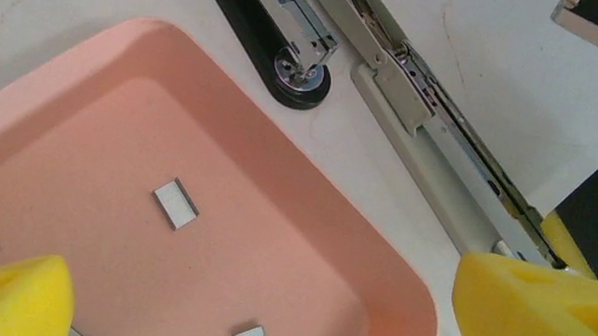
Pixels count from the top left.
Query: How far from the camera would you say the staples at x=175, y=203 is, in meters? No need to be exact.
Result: About 0.22 meters.
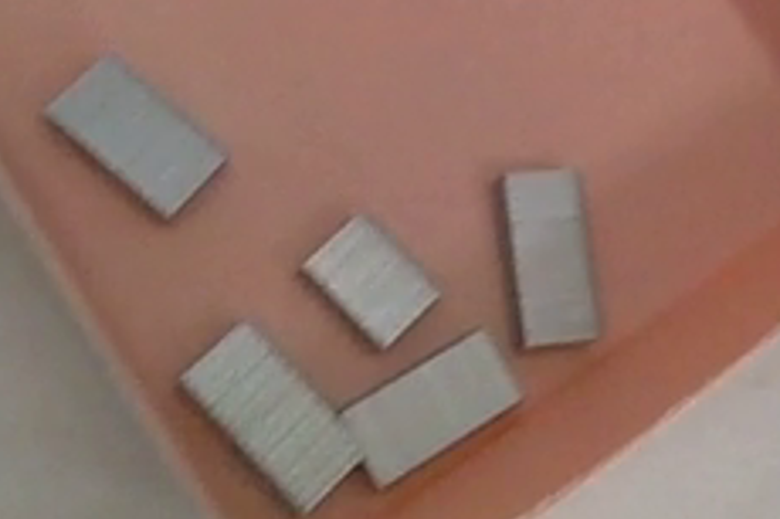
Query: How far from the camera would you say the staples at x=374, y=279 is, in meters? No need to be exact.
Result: About 0.19 meters.
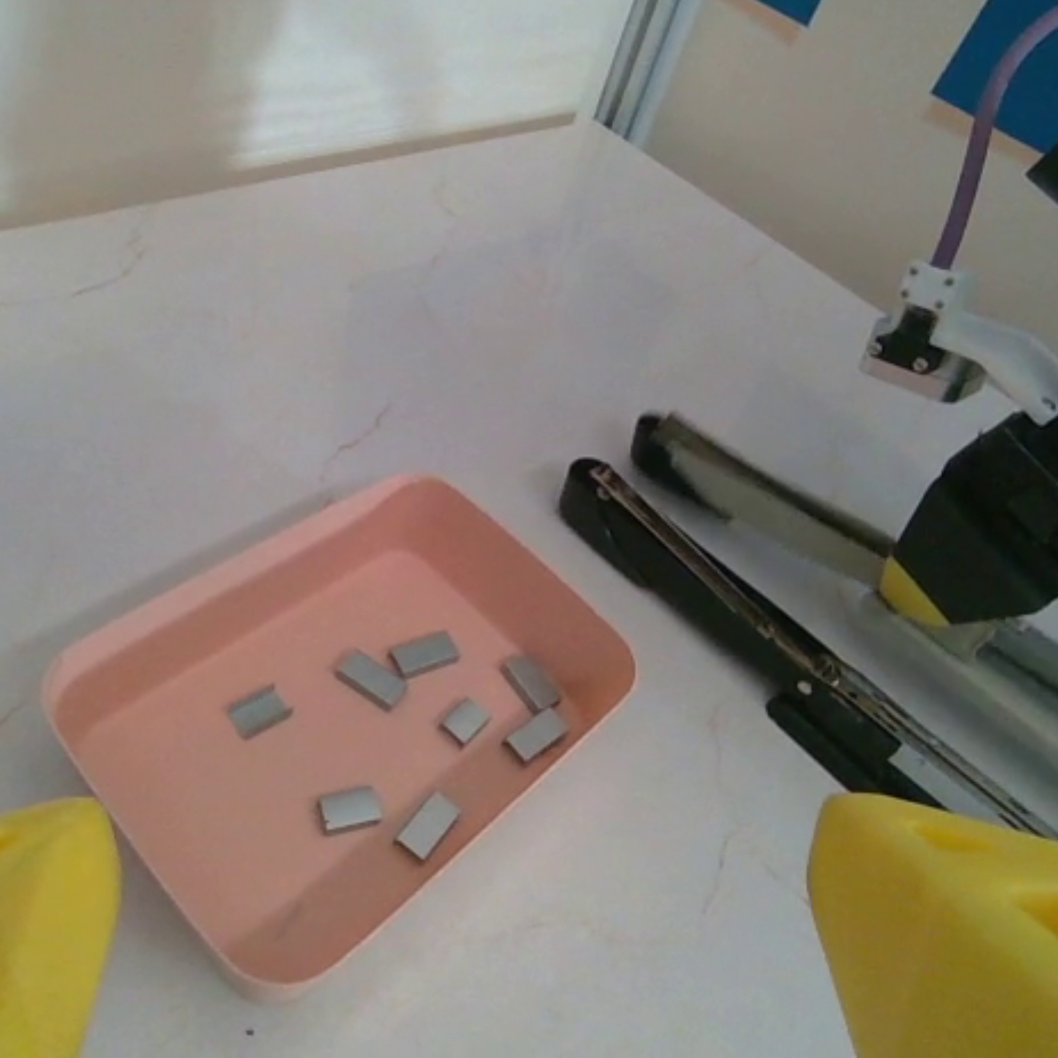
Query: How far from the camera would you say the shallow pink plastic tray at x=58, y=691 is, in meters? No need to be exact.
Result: About 0.29 meters.
